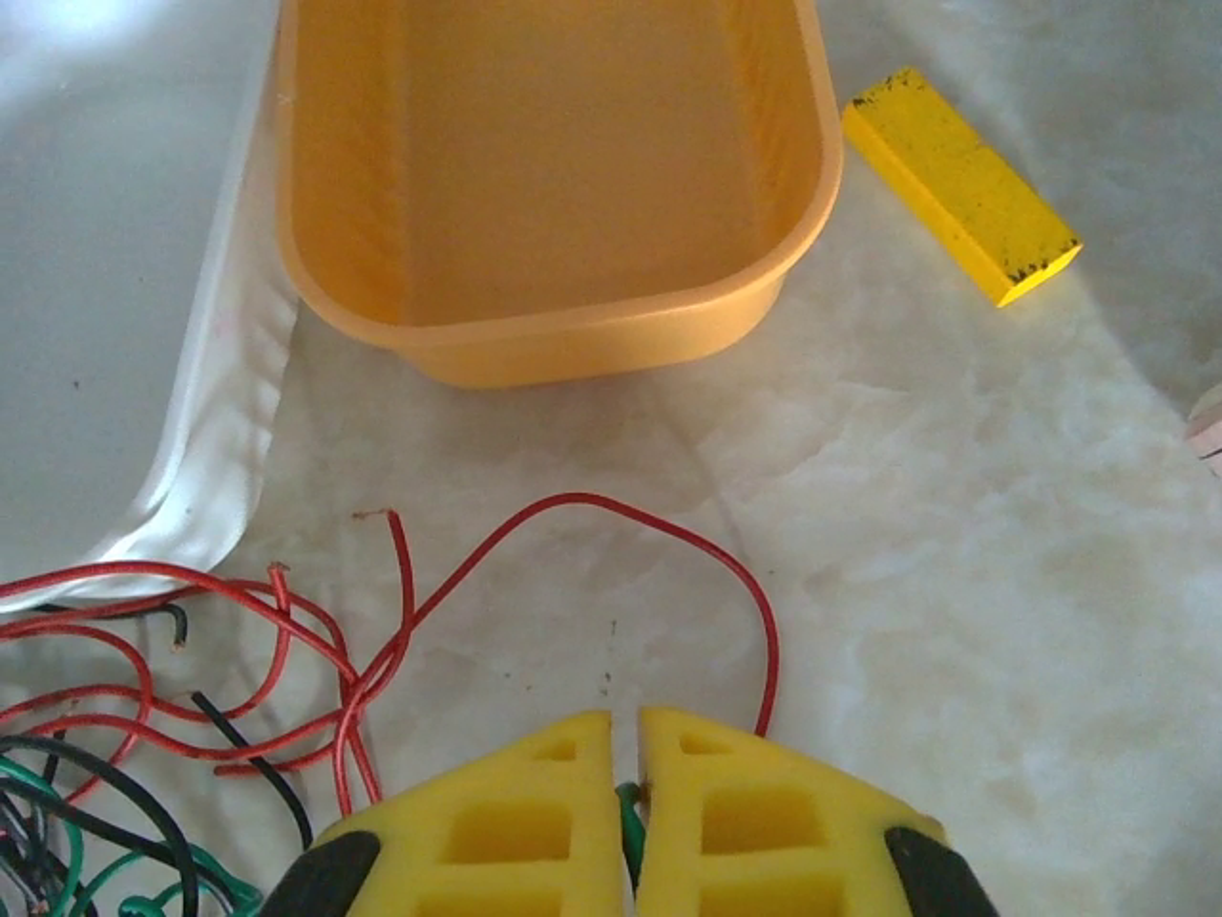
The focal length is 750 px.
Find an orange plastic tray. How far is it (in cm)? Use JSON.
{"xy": [537, 190], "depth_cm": 28.5}
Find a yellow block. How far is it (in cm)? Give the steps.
Location: (982, 211)
Opposite edges: (867, 92), (1045, 279)
Size in pixels = √((1045 − 867)² + (279 − 92)²) = 258 px
Real size ≈ 9.1 cm
Distance from the camera = focal length × real size / size in pixels = 750 × 9.1 / 258 = 26.5 cm
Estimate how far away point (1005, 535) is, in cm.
23.3
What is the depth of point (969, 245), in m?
0.248
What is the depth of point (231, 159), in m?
0.226
